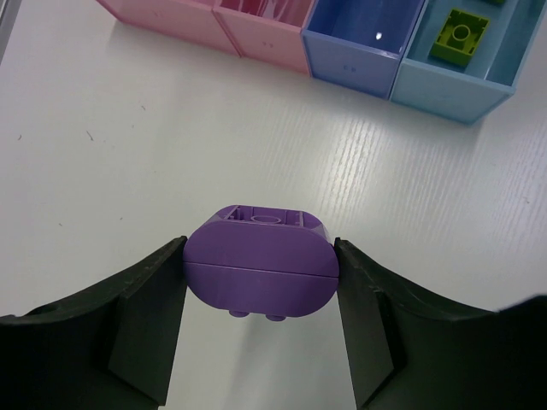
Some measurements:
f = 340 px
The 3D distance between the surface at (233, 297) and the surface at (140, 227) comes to 23.7 cm.
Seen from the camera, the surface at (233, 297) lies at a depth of 13.5 cm.
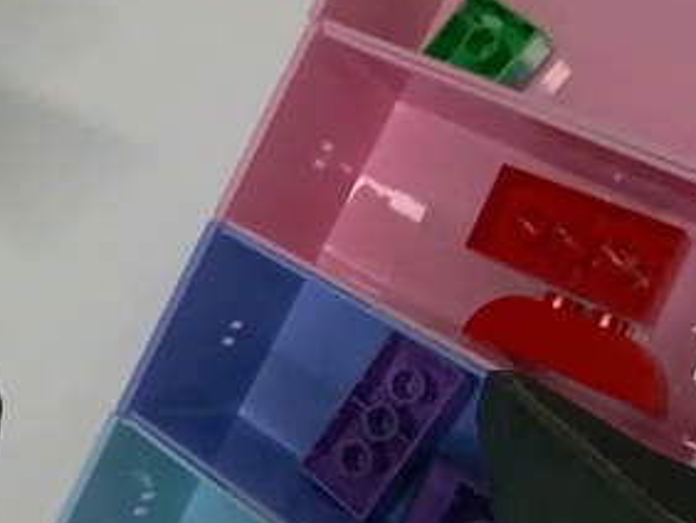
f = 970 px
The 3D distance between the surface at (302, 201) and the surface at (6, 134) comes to 19.4 cm.
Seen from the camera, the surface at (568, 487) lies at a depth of 11.2 cm.
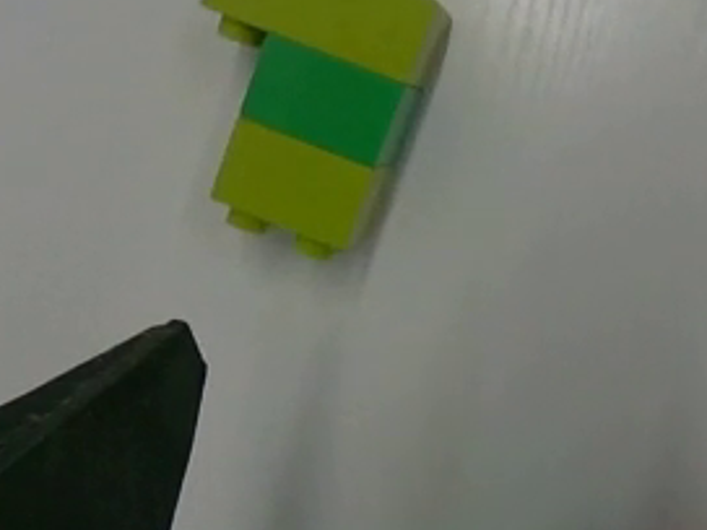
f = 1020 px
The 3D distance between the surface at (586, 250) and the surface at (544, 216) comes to 1.3 cm.
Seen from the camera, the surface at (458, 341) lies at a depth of 25.0 cm.
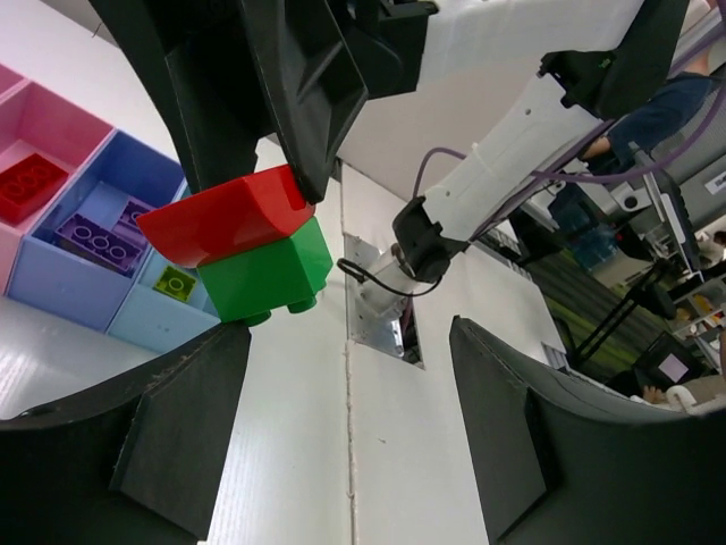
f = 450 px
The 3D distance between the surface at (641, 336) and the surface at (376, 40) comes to 473.7 cm.
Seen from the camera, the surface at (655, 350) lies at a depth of 220.3 cm.
